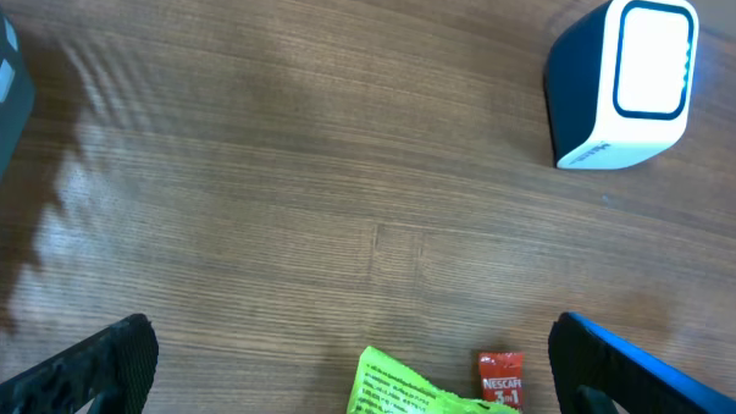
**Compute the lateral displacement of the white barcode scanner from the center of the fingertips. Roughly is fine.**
195 millimeters right

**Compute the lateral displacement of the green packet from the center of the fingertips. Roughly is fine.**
23 millimeters right

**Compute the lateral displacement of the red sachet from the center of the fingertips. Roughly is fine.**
105 millimeters right

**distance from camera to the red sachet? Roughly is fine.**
Roughly 289 millimeters

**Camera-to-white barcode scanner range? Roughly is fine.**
Roughly 291 millimeters

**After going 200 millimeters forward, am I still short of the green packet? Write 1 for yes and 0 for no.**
0

